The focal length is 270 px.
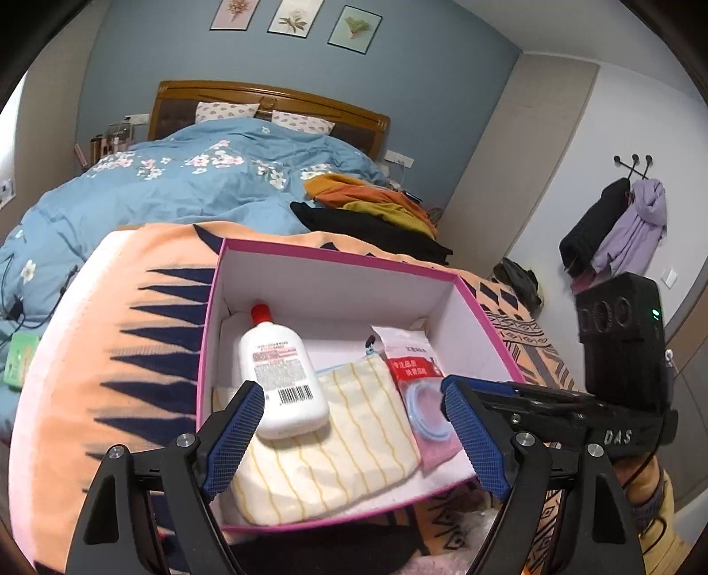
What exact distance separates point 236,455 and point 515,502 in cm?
8.9

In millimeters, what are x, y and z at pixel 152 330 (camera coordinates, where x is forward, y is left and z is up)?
(248, 233, -21)

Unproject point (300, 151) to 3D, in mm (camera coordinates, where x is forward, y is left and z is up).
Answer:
(1296, 305, 881)

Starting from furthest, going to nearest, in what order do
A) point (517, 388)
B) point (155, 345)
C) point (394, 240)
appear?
point (394, 240) > point (155, 345) > point (517, 388)

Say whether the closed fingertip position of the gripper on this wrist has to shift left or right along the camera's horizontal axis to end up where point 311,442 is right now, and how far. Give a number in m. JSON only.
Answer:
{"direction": "left", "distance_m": 0.040}

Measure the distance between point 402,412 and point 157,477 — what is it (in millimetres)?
240

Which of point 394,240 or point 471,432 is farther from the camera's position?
point 394,240

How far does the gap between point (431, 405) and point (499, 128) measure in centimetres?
243.8

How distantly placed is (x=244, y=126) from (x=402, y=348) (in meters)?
1.56

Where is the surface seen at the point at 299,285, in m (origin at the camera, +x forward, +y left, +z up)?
(0.301, 0.063, 0.029)

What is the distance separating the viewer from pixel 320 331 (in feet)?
1.11

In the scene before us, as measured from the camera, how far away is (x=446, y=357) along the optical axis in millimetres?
360

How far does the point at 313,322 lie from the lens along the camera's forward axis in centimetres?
34.3

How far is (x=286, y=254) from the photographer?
268 mm

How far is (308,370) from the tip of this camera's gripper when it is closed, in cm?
12.8

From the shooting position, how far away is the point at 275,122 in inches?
55.65

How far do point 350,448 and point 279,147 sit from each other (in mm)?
1491

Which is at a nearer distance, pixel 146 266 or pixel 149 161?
pixel 146 266

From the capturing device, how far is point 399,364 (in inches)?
11.57

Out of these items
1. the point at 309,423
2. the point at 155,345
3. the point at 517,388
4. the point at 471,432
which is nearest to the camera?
the point at 471,432

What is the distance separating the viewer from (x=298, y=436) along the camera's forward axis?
22.5 cm

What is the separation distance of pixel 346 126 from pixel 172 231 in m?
1.75

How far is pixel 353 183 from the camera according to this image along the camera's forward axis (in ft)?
3.17

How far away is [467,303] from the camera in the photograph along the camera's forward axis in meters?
0.33

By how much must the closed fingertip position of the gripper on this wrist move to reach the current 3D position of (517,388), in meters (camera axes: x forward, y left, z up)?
(0.037, -0.117, -0.021)

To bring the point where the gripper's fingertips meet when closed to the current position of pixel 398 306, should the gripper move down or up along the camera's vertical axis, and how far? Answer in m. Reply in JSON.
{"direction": "up", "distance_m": 0.042}

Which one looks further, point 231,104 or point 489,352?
point 231,104
